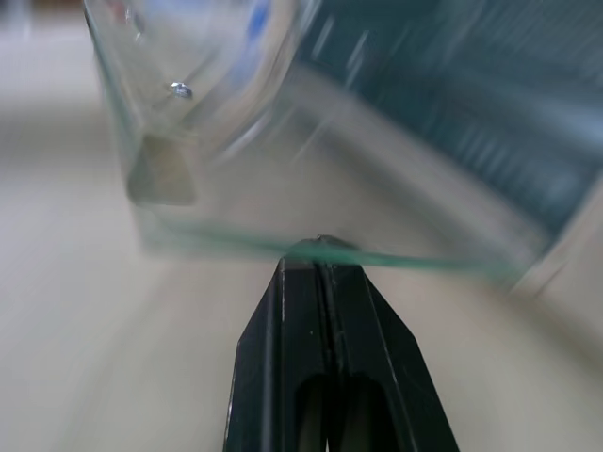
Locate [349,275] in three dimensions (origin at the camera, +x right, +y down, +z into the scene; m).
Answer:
(0.010, 0.010, 0.073)

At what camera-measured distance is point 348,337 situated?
6.1 cm

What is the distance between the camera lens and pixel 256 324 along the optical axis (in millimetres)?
67

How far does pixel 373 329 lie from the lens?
6.3 centimetres

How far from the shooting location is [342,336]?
0.062m

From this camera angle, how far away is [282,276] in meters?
0.073

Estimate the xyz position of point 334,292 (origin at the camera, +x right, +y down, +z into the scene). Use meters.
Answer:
(0.007, 0.012, 0.069)

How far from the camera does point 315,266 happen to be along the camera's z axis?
7.5 cm

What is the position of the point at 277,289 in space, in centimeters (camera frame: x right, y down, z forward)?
(-0.4, 1.2, 7.1)

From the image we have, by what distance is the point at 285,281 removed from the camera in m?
0.072

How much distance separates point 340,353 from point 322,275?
1.8 cm

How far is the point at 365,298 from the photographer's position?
6.9 cm

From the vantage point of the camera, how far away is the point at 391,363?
0.059 metres
